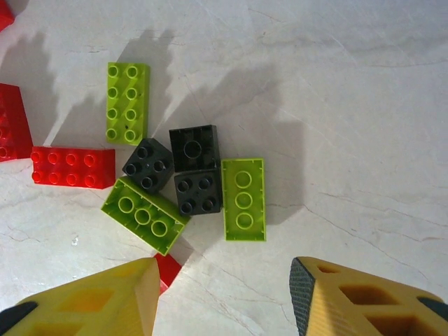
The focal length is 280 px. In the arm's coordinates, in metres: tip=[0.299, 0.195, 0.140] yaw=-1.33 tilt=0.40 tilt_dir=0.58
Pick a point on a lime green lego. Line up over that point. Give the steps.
Lime green lego: pixel (243, 174)
Spot straight below the gripper: (245, 201)
Error right in the picture: about -0.002 m
Error up in the picture: about 0.021 m
Picture right, in the arm's axes = (cos(yaw), sin(yaw)) = (cos(-1.33), sin(-1.33)) = (0.238, -0.971)
Picture up, in the arm's axes = (-sin(yaw), cos(yaw)) = (0.971, 0.238)
Move = error right * picture right + error up * picture up = -0.002 * (0.238, -0.971) + 0.021 * (0.971, 0.238) = (0.020, 0.007) m
New position = tip + move = (0.299, 0.195) + (0.020, 0.007) = (0.319, 0.202) m
Length of the move = sqrt(0.020^2 + 0.007^2) = 0.021 m
Already lined up (within 0.02 m)? 0.021 >= 0.02, so no
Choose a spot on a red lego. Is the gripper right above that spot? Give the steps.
Red lego: pixel (169, 266)
Spot straight below the gripper: (245, 201)
Error right in the picture: about -0.062 m
Error up in the picture: about -0.055 m
Picture right, in the arm's axes = (cos(yaw), sin(yaw)) = (cos(-1.33), sin(-1.33)) = (0.238, -0.971)
Picture up, in the arm's axes = (-sin(yaw), cos(yaw)) = (0.971, 0.238)
Move = error right * picture right + error up * picture up = -0.062 * (0.238, -0.971) + (-0.055) * (0.971, 0.238) = (-0.068, 0.047) m
New position = tip + move = (0.299, 0.195) + (-0.068, 0.047) = (0.231, 0.242) m
Length of the move = sqrt((-0.068)^2 + 0.047^2) = 0.083 m
Lined up (within 0.02 m)? 0.083 >= 0.02, so no
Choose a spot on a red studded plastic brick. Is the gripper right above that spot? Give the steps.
Red studded plastic brick: pixel (68, 167)
Spot straight below the gripper: (245, 201)
Error right in the picture: about -0.141 m
Error up in the picture: about 0.027 m
Picture right, in the arm's axes = (cos(yaw), sin(yaw)) = (cos(-1.33), sin(-1.33)) = (0.238, -0.971)
Picture up, in the arm's axes = (-sin(yaw), cos(yaw)) = (0.971, 0.238)
Move = error right * picture right + error up * picture up = -0.141 * (0.238, -0.971) + 0.027 * (0.971, 0.238) = (-0.007, 0.143) m
New position = tip + move = (0.299, 0.195) + (-0.007, 0.143) = (0.292, 0.338) m
Length of the move = sqrt((-0.007)^2 + 0.143^2) = 0.143 m
Lined up (within 0.02 m)? 0.143 >= 0.02, so no
